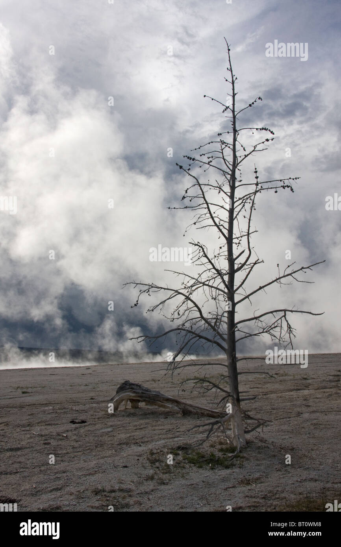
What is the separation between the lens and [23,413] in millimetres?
14180

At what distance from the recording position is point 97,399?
17.1 meters

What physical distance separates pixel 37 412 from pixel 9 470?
588 centimetres

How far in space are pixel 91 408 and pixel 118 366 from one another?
2442cm

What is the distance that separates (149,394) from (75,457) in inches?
183

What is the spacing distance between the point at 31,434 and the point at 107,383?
39.6 ft

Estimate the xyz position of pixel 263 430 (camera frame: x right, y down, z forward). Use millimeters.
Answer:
(2350, 3977, 10742)

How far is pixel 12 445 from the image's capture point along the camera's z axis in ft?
34.2

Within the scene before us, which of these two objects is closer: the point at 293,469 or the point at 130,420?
the point at 293,469

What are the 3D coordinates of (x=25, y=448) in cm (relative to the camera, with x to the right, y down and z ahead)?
(-349, 421, 1023)

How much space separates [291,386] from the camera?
61.8ft

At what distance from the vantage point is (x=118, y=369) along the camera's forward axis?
35.0 metres

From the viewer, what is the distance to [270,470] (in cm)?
826

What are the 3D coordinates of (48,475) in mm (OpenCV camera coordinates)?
(-2390, 3965, 8312)

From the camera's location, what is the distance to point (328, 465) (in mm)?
8570

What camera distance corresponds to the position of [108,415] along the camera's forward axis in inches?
537

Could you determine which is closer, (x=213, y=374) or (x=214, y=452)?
(x=214, y=452)

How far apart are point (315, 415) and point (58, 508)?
8.79 m

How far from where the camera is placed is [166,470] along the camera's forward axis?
8414 mm

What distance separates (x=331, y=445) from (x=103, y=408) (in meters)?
7.98
